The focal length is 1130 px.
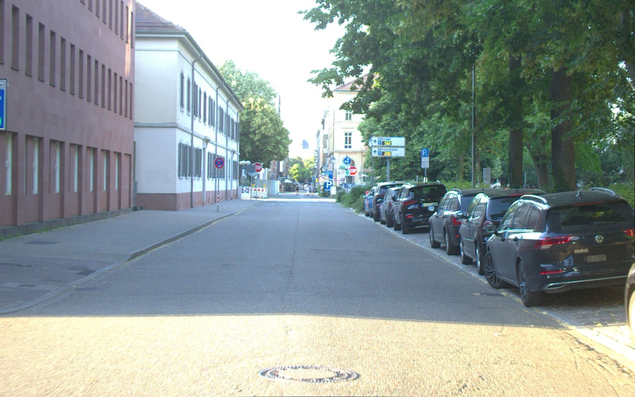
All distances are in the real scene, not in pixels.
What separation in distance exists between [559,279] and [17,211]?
1636 centimetres

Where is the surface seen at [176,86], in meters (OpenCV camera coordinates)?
(-6.57, -5.05, 53.53)

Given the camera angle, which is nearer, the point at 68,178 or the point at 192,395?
the point at 192,395

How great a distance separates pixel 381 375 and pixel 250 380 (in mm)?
1084

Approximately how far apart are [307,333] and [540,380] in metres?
2.86

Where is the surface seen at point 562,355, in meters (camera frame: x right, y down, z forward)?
(2.32, 1.50, 10.65)

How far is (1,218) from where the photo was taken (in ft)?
82.6

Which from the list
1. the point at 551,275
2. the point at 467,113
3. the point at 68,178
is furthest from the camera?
the point at 467,113

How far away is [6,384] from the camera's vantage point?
8.29 m

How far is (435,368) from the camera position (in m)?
9.46

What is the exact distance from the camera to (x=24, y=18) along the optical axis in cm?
2763

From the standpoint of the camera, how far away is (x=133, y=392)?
806 centimetres

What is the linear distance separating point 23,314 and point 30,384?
4960 millimetres

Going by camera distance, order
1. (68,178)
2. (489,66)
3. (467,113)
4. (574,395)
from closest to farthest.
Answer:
1. (574,395)
2. (68,178)
3. (467,113)
4. (489,66)

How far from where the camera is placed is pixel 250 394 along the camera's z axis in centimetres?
805

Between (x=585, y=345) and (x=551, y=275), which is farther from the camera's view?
(x=551, y=275)

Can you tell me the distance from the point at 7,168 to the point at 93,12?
11489 millimetres

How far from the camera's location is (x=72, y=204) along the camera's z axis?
33.8 metres

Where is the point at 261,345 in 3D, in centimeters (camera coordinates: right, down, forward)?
(-49, 136, 1032)

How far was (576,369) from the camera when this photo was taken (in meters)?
9.87

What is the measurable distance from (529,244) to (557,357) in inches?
165

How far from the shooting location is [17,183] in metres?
27.6

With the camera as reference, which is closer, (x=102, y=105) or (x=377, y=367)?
(x=377, y=367)
